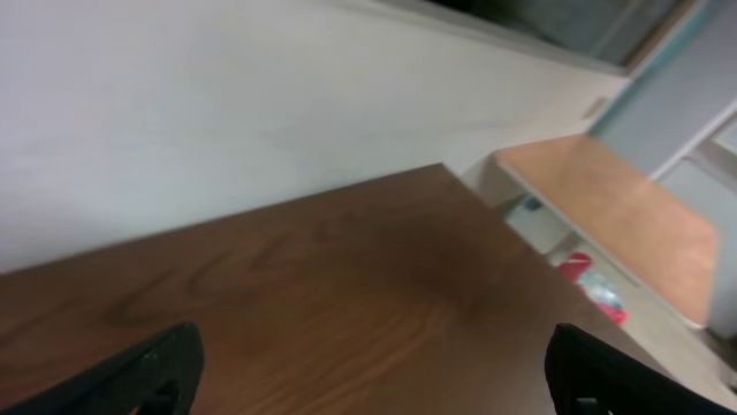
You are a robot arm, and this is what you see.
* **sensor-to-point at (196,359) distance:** 94 mm
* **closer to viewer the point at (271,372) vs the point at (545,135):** The point at (271,372)
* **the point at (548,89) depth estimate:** 1285 mm
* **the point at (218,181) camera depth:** 572 mm
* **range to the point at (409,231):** 809 mm
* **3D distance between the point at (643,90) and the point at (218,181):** 2525 mm
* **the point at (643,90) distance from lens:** 2181 mm
